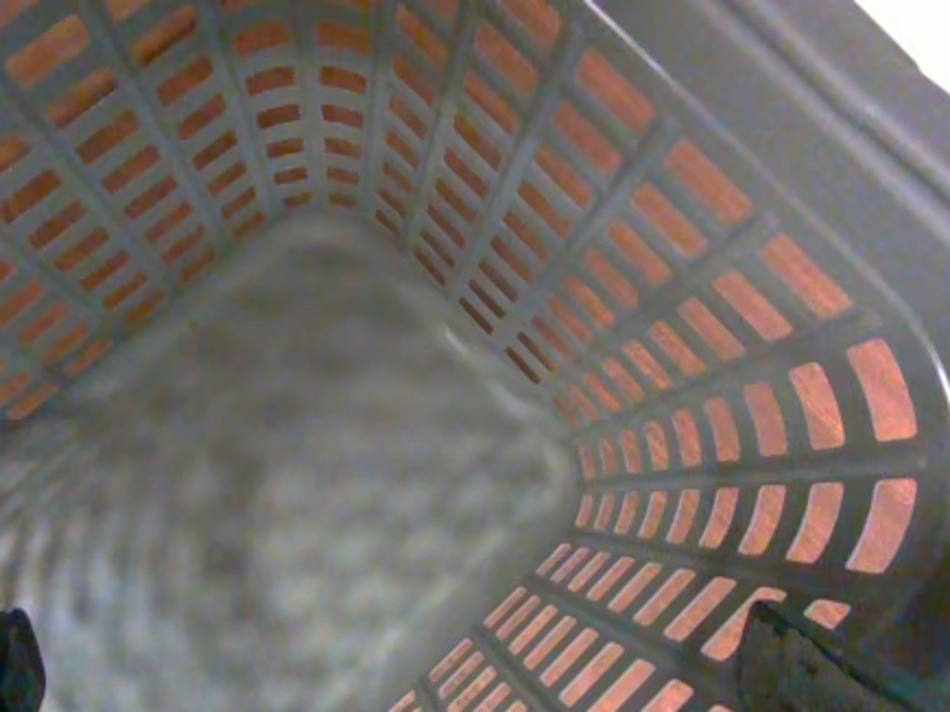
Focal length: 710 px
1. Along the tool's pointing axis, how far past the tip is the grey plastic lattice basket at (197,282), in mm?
Approx. 300 millimeters.
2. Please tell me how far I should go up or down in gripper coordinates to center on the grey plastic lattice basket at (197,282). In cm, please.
Down 4.2 centimeters.
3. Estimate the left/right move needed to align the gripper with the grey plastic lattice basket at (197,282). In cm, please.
Left 10.7 centimeters.
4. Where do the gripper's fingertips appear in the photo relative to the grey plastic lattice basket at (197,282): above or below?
Below.
